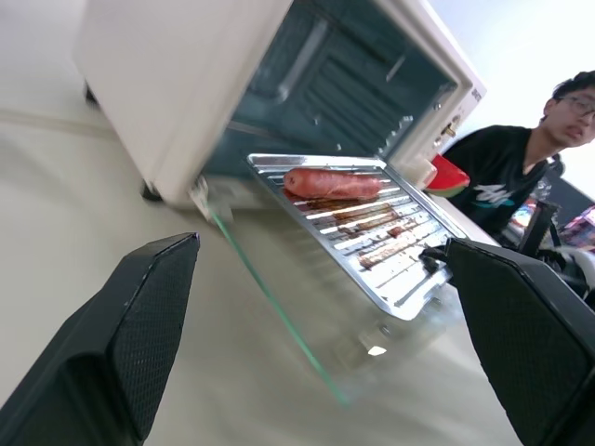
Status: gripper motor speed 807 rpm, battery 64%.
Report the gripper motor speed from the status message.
807 rpm
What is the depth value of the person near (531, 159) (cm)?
~100.2 centimetres
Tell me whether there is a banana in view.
No, there is no banana in view.
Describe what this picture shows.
A metal tray holding a sausage sticks out of a white toaster oven with its glass door open, with black gripper fingers in the foreground and a person wearing glasses in the background.
